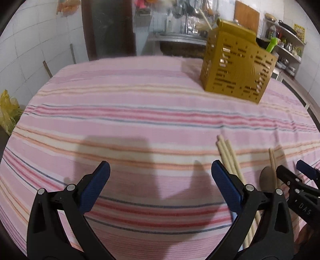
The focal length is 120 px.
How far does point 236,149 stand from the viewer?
0.144 metres

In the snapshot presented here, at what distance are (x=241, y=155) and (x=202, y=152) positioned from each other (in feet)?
0.193

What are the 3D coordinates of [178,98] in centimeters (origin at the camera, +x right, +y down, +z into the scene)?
(3.3, -5.0, 20.8)

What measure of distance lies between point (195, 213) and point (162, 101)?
0.167m

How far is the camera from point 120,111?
0.599 ft

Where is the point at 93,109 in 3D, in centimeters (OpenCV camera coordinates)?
(-11.1, -3.1, 18.5)

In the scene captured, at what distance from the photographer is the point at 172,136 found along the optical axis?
15.7cm

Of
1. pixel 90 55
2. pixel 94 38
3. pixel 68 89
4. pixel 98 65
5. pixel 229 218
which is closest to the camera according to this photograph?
pixel 229 218

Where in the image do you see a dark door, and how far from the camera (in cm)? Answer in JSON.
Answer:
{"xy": [109, 27], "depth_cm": 100.5}

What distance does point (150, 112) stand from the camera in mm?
184

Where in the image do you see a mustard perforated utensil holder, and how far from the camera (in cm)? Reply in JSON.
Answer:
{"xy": [238, 66], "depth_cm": 17.9}

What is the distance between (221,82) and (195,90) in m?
0.056

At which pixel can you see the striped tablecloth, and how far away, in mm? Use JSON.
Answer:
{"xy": [140, 111], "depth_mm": 183}

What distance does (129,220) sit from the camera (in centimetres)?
9.0

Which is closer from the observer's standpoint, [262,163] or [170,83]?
[262,163]

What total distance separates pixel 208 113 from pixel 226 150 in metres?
0.069

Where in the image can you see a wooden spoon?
(267, 178)

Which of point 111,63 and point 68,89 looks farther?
point 111,63

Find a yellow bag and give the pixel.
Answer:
[7,111]

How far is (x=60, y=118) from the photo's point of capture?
0.549ft

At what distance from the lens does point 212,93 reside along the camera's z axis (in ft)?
0.754

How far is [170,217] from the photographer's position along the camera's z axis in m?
0.094
